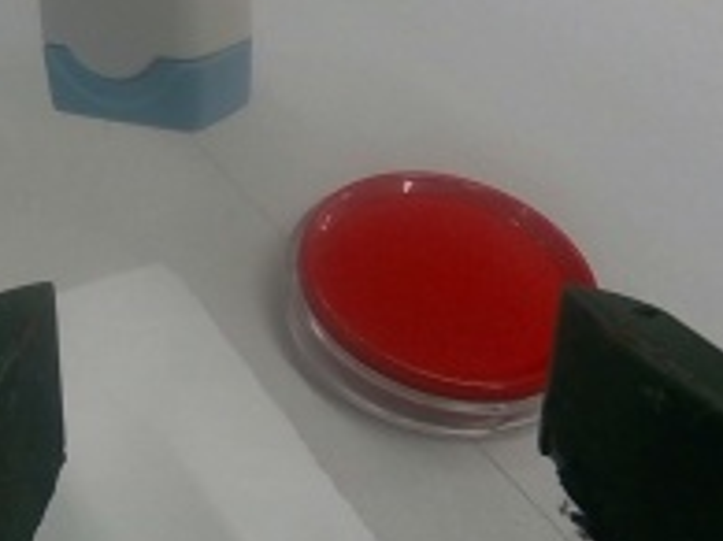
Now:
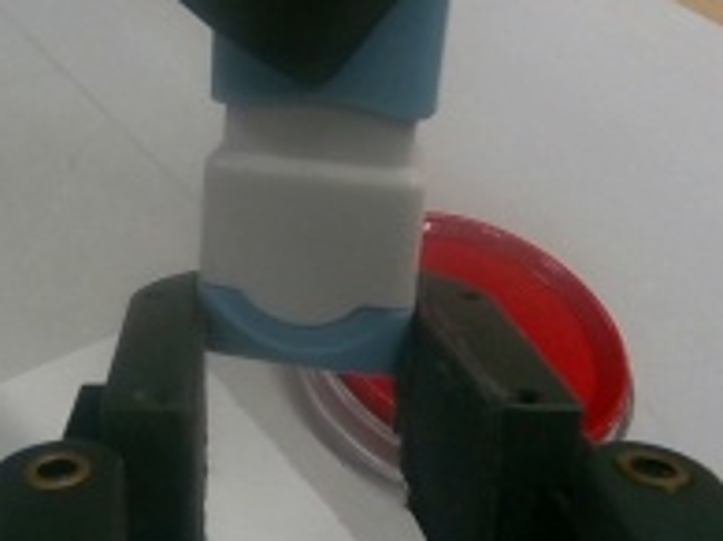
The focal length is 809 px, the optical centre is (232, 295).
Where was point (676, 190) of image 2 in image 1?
[703, 162]
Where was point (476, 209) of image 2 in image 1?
[485, 175]
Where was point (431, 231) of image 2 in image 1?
[423, 189]
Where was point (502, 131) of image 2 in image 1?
[526, 104]
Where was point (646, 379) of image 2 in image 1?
hidden
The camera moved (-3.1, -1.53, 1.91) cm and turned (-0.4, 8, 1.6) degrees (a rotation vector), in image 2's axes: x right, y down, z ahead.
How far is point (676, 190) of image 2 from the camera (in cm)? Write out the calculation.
Same point in image 1: (703, 162)
Lens distortion: small
With the camera's turn undone = (703, 162) rotated by (0.4, -8, -1.6) degrees = (559, 154)
Shift in x = 559 - 676 = -117 px
Pixels from centre = 559 - 232 = 327 px
Depth = (focal length * move right - pixels from centre * move ahead) / shift = (809 * (-3.1) - 327 * 1.91) / (-117) = (-2507.9 - 624.57) / (-117) = -3132.47 / (-117) = 26.8 cm
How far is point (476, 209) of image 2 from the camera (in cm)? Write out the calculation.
Same point in image 1: (485, 175)
Lens distortion: small
With the camera's turn undone = (485, 175) rotated by (0.4, -8, -1.6) degrees = (362, 168)
Shift in x = 362 - 476 = -114 px
Pixels from centre = 362 - 232 = 130 px
Depth = (focal length * move right - pixels from centre * move ahead) / shift = (809 * (-3.1) - 130 * 1.91) / (-114) = (-2507.9 - 248.3) / (-114) = -2756.2 / (-114) = 24.2 cm
